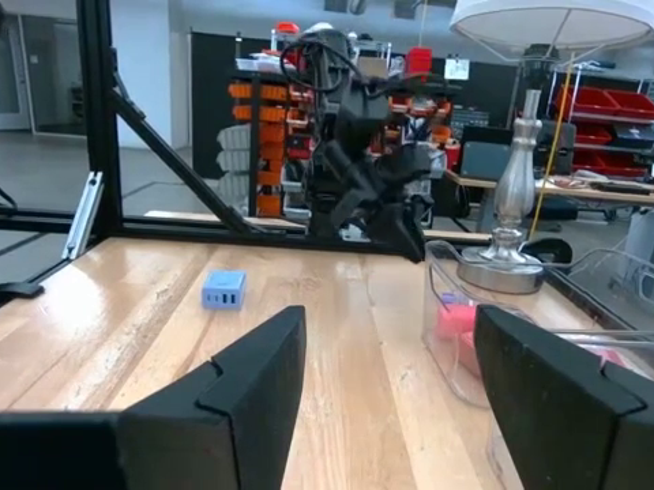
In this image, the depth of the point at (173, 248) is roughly 71.6 centimeters.
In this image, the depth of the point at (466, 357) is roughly 42.5 centimeters.
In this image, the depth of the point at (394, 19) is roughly 464.1 centimeters.
